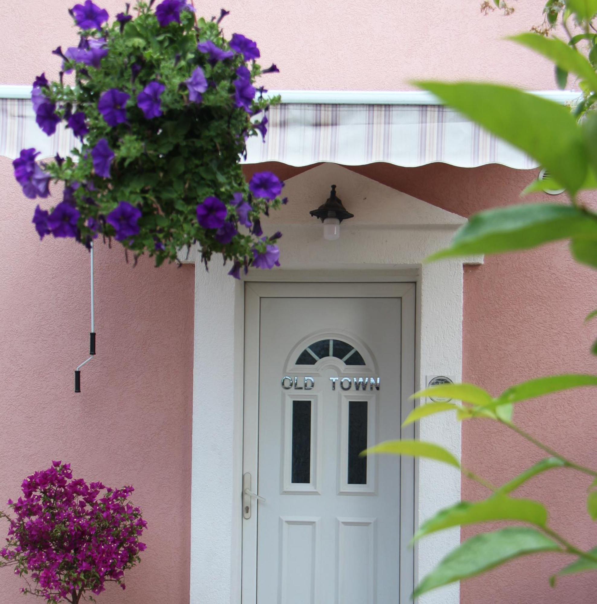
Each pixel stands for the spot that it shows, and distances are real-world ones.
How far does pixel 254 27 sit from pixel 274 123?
118cm

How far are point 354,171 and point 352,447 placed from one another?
1590mm

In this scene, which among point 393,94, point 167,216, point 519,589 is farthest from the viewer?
point 519,589

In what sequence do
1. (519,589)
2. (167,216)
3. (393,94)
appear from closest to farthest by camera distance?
(167,216), (393,94), (519,589)

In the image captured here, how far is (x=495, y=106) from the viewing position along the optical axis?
37 cm

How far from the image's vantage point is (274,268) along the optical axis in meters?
3.61

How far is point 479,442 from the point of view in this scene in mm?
3252

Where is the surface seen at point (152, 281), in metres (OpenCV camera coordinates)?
(-0.81, -0.11, 3.41)

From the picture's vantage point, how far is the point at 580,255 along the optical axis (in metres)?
0.43

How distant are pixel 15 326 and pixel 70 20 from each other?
1730mm

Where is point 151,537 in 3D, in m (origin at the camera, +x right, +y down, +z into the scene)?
(-0.80, 1.28, 3.37)

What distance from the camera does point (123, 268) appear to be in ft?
11.2

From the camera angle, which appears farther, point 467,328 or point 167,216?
point 467,328

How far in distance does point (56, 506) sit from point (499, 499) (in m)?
2.94

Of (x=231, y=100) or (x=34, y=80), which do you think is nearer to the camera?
(x=231, y=100)

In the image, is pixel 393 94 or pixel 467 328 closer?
pixel 393 94

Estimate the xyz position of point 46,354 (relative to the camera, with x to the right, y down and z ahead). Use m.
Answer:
(-1.39, 0.29, 3.42)

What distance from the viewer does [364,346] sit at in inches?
144

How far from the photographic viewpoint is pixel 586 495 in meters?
3.24

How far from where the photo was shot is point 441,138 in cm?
255

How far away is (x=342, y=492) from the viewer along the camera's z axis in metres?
3.65

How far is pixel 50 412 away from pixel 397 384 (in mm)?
1968

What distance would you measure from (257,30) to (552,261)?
2.04 meters
